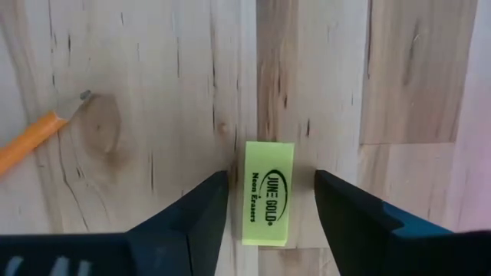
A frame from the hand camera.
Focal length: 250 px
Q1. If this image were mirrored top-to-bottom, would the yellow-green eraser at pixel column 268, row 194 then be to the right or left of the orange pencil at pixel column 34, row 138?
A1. right

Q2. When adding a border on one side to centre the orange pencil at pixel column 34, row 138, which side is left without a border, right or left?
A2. right

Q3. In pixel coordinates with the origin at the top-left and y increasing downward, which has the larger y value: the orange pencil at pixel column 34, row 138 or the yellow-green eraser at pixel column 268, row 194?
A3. the yellow-green eraser

